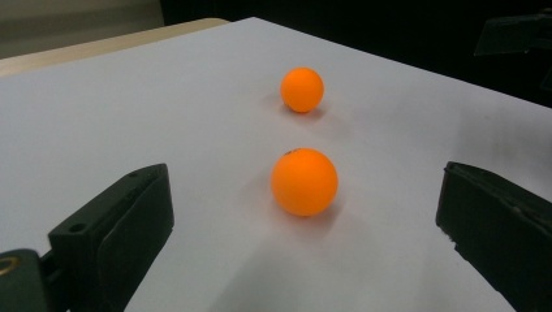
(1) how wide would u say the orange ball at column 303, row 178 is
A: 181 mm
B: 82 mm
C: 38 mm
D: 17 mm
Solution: C: 38 mm
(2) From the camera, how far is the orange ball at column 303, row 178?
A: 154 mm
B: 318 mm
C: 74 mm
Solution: A: 154 mm
